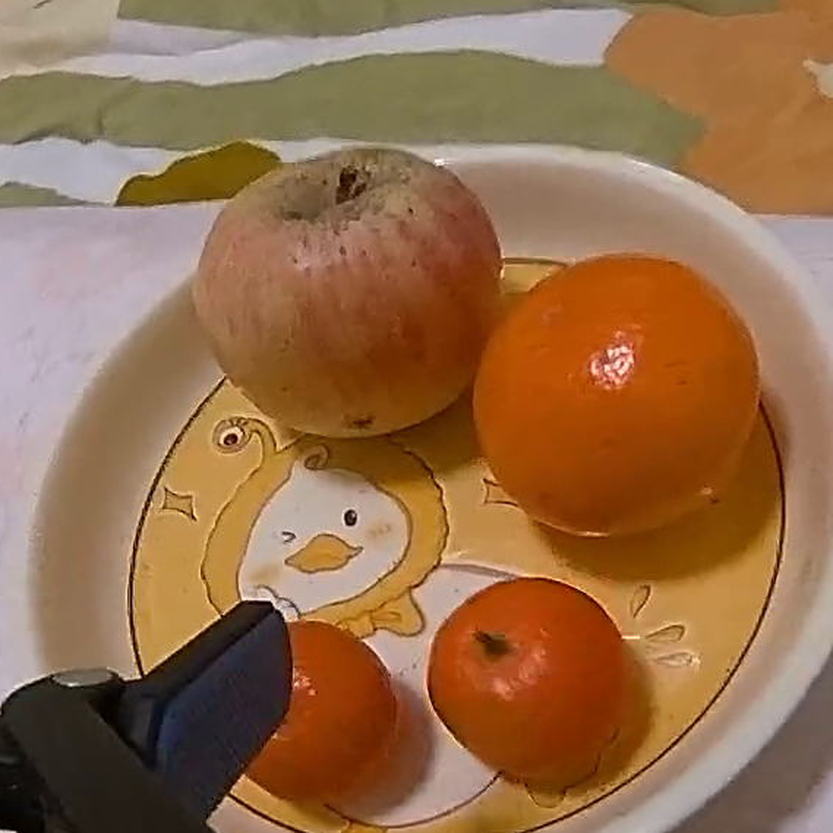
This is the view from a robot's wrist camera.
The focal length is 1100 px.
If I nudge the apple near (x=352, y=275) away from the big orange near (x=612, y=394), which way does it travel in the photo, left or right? left
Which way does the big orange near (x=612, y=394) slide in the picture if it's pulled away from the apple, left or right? right
